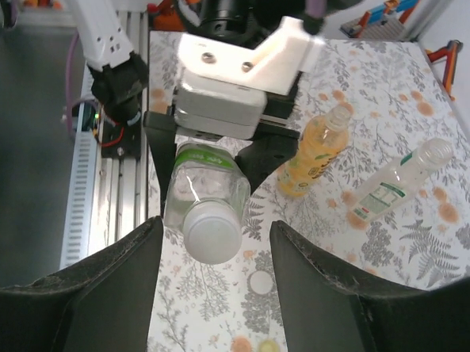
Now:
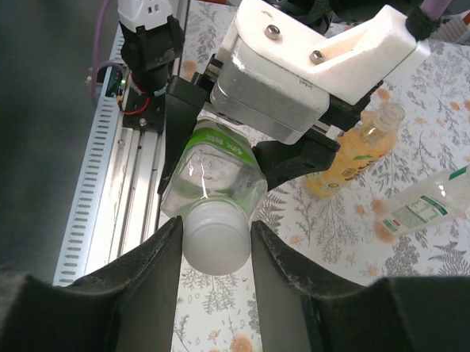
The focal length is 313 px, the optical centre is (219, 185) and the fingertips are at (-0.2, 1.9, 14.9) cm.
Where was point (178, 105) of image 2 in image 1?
[156, 134]
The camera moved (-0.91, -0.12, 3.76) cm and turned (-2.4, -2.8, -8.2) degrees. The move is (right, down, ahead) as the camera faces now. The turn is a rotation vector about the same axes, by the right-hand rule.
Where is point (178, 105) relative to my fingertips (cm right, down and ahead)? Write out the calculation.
Same point in image 1: (156, 134)
Lens distortion: small
Corrected for the turn = (156, 134) rotated by (2.4, 2.8, 8.2) degrees = (180, 114)
Parallax in y = 114 - 105 = 9 px, too small to triangulate
Depth by eye ~ 17.1 cm
Right of the camera = (x - centre x) * depth / focal length = (178 - 219) * 17.1 / 313 = -2.2 cm
Down from the camera = (y - centre y) * depth / focal length = (105 - 185) * 17.1 / 313 = -4.4 cm
From the fingertips = (right, down, depth) - fingertips = (-2.2, -4.4, 17.1) - (-0.2, 1.9, 14.9) = (-2.0, -6.3, 2.2) cm
Between the fingers? no
